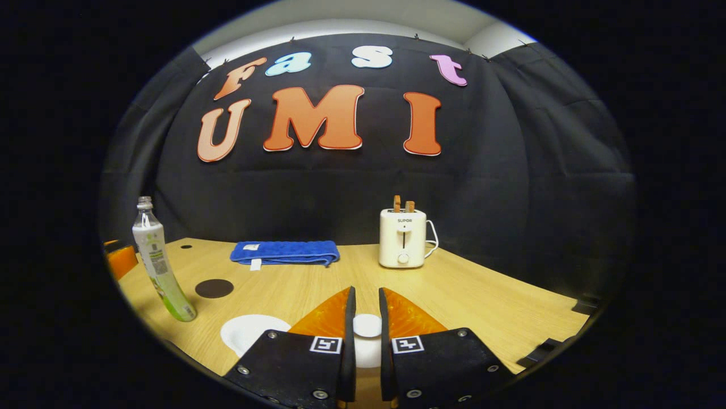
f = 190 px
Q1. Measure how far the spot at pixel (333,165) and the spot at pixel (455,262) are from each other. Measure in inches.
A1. 22.4 in

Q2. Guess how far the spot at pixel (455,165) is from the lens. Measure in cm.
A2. 70.5 cm

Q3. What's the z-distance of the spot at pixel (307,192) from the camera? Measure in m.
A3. 0.653 m

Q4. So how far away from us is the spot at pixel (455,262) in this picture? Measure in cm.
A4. 49.2 cm

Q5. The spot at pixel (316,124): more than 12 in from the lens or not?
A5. yes

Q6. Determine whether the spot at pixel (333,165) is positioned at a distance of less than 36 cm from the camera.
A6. no

